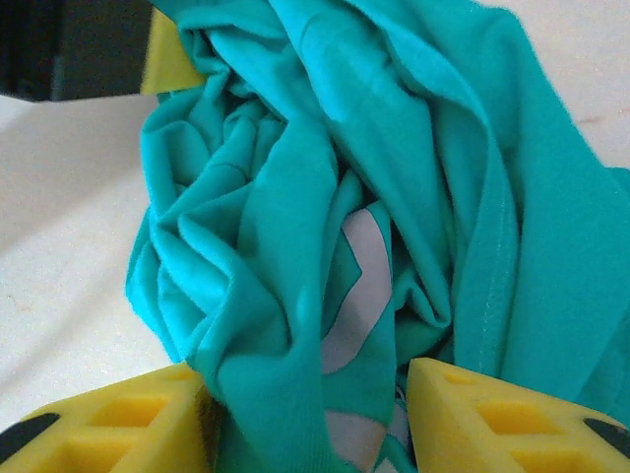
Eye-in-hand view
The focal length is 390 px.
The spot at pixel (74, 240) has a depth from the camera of 24.6 cm.
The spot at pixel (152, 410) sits 7.2 cm from the camera.
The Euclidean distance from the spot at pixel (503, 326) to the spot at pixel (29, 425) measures 11.7 cm.
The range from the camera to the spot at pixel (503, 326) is 11.6 cm.
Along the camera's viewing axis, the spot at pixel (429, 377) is 7.9 cm out.
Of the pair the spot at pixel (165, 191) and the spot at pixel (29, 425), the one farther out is the spot at pixel (165, 191).
